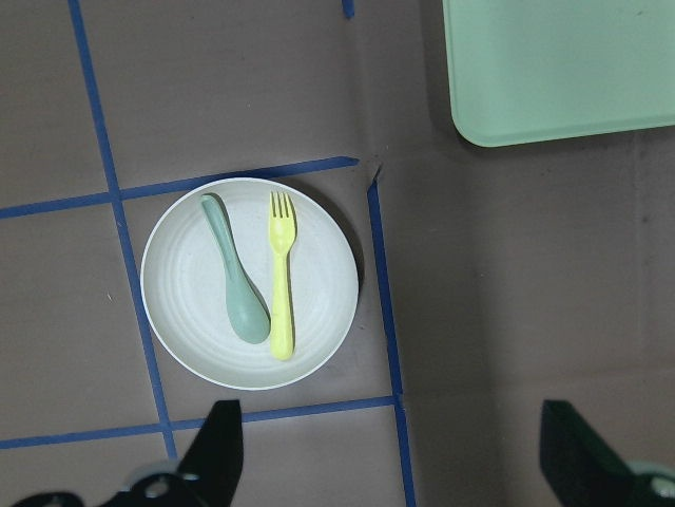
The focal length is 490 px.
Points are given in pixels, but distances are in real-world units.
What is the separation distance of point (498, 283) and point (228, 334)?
0.275 metres

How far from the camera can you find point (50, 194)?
0.481 m

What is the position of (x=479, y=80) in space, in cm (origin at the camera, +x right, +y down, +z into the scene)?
(12.0, -15.5, 44.4)

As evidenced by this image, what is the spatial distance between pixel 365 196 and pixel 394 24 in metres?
0.155

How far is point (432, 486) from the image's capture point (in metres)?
0.531

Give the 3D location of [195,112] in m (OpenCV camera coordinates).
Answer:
(-0.141, -0.131, 0.462)

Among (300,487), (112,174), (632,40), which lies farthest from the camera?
(300,487)

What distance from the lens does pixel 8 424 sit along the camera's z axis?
531mm

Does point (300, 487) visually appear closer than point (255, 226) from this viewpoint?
No

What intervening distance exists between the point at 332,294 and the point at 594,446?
380mm

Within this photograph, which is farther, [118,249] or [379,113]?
[118,249]

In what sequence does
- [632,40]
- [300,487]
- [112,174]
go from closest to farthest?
[632,40]
[112,174]
[300,487]

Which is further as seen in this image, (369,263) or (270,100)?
(369,263)

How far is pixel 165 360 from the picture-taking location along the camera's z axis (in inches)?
20.31

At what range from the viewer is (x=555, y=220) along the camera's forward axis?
469 mm

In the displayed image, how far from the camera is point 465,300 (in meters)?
0.489

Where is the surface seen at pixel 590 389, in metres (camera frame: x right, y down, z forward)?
(0.248, 0.139, 0.501)

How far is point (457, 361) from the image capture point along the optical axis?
1.646 feet

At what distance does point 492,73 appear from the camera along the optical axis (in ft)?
1.450

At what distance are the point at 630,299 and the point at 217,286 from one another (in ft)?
1.331

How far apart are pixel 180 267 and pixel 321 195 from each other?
0.155 m

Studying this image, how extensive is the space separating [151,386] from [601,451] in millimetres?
496

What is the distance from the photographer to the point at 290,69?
17.72 inches
